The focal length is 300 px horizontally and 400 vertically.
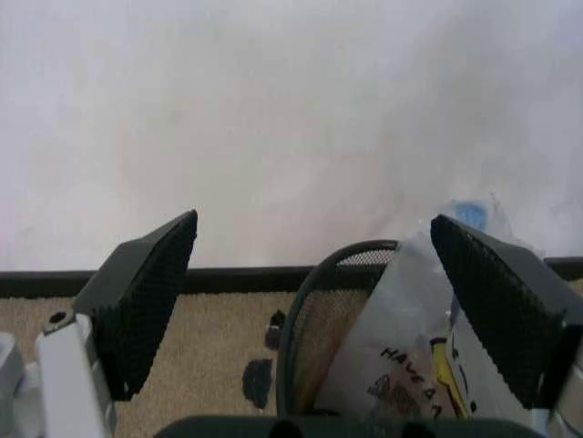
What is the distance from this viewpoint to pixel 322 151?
435mm

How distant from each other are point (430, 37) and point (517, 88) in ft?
0.51

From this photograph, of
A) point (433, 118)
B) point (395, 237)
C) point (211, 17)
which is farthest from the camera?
point (395, 237)

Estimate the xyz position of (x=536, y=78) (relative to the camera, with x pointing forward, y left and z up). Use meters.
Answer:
(0.405, -0.338, 0.147)

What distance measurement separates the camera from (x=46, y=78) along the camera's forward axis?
345mm

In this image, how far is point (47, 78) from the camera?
0.34 metres

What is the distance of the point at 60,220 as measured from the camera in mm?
456

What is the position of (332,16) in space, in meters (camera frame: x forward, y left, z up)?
(0.340, -0.049, 0.176)

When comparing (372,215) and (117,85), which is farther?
(372,215)

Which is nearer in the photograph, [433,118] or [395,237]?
[433,118]

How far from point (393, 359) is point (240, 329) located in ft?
0.91

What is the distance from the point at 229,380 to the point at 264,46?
0.38m

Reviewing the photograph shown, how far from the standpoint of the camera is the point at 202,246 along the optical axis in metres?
0.52

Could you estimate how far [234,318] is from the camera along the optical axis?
0.55 metres

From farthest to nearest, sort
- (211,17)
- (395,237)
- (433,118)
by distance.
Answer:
(395,237) > (433,118) > (211,17)

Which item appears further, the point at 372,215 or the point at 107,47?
the point at 372,215

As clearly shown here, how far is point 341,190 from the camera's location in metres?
0.48

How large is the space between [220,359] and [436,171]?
0.43m

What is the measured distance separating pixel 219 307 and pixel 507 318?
1.723 ft

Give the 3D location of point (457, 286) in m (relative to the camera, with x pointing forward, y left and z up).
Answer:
(0.109, -0.061, -0.018)

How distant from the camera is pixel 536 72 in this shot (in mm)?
401

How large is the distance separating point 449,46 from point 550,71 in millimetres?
157

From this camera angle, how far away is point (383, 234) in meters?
0.54
